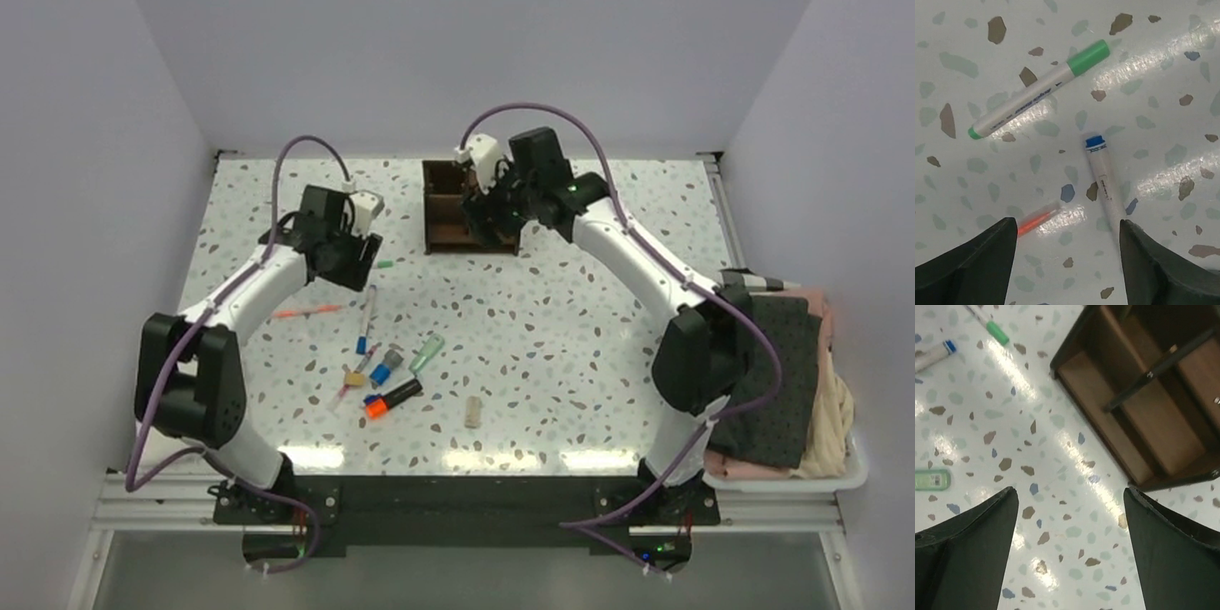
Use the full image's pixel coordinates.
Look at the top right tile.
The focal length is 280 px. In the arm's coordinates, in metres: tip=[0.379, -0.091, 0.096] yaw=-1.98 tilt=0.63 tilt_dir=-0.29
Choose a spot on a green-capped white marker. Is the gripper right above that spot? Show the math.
Green-capped white marker: at (1038, 88)
Where the gripper would land: (1080, 183)
Error right in the picture ≈ -0.031 m
Error up in the picture ≈ 0.074 m
Picture right, in the arm's axes = (cos(yaw), sin(yaw)) = (cos(-1.98), sin(-1.98)) = (-0.398, -0.917)
Picture up, in the arm's axes = (-sin(yaw), cos(yaw)) = (0.917, -0.398)
Move = error right × picture right + error up × picture up = -0.031 × (-0.398, -0.917) + 0.074 × (0.917, -0.398) = (0.080, -0.001) m
New position = tip + move = (0.379, -0.091) + (0.080, -0.001) = (0.459, -0.092) m
Distance to move = √(0.080² + (-0.001)²) = 0.080 m
Lined up (within 0.02 m)? 0.080 ≥ 0.02, so no
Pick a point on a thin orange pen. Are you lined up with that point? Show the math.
Thin orange pen: at (1037, 219)
Where the gripper would land: (1080, 183)
Error right in the picture ≈ -0.036 m
Error up in the picture ≈ -0.031 m
Picture right, in the arm's axes = (cos(yaw), sin(yaw)) = (cos(-1.98), sin(-1.98)) = (-0.398, -0.917)
Picture up, in the arm's axes = (-sin(yaw), cos(yaw)) = (0.917, -0.398)
Move = error right × picture right + error up × picture up = -0.036 × (-0.398, -0.917) + (-0.031) × (0.917, -0.398) = (-0.014, 0.045) m
New position = tip + move = (0.379, -0.091) + (-0.014, 0.045) = (0.365, -0.046) m
Distance to move = √((-0.014)² + 0.045²) = 0.047 m
Lined up (within 0.02 m)? 0.047 ≥ 0.02, so no
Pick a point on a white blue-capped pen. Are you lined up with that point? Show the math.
White blue-capped pen: at (1103, 177)
Where the gripper would land: (1080, 183)
Error right in the picture ≈ 0.019 m
Error up in the picture ≈ 0.009 m
Picture right, in the arm's axes = (cos(yaw), sin(yaw)) = (cos(-1.98), sin(-1.98)) = (-0.398, -0.917)
Picture up, in the arm's axes = (-sin(yaw), cos(yaw)) = (0.917, -0.398)
Move = error right × picture right + error up × picture up = 0.019 × (-0.398, -0.917) + 0.009 × (0.917, -0.398) = (0.001, -0.021) m
New position = tip + move = (0.379, -0.091) + (0.001, -0.021) = (0.380, -0.112) m
Distance to move = √(0.001² + (-0.021)²) = 0.021 m
Lined up (within 0.02 m)? 0.021 ≥ 0.02, so no
